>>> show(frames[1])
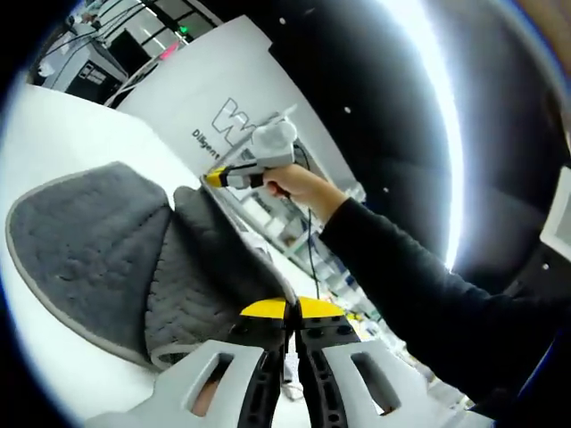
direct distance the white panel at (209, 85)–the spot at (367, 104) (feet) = 6.9
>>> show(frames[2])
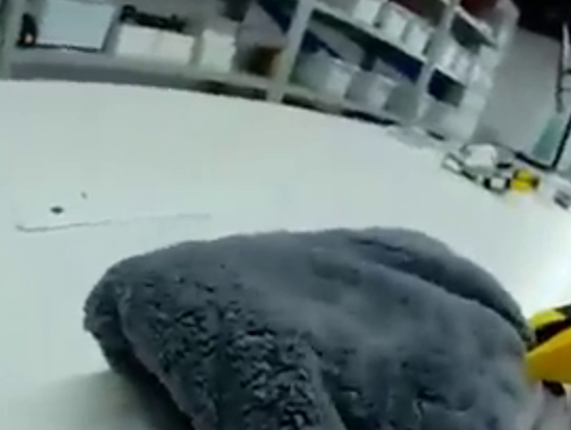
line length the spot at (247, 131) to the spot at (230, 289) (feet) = 2.0
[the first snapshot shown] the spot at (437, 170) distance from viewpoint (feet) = 6.7
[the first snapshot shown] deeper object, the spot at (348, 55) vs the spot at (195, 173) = spot at (195, 173)
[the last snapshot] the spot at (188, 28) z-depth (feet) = 8.9
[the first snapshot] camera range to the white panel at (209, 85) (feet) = 6.4
